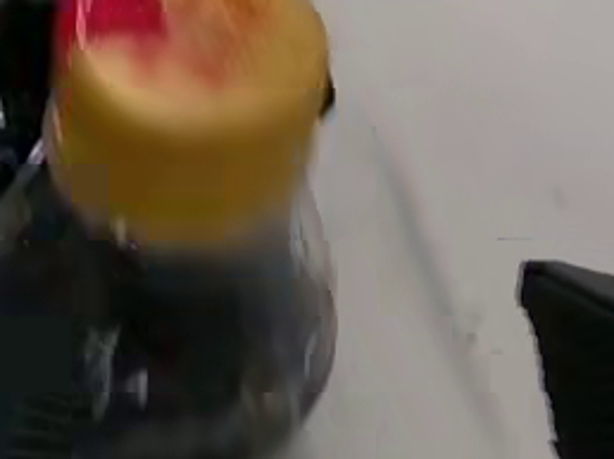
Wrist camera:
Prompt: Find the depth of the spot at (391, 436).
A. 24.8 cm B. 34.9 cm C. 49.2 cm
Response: A

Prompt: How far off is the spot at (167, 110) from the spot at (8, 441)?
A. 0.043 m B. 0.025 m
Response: A

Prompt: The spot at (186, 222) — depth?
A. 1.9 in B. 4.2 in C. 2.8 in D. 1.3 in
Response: B

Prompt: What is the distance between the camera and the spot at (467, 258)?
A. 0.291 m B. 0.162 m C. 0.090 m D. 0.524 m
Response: A

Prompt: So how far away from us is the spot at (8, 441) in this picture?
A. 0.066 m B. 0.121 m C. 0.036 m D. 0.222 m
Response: A

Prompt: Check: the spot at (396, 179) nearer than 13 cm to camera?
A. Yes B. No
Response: B

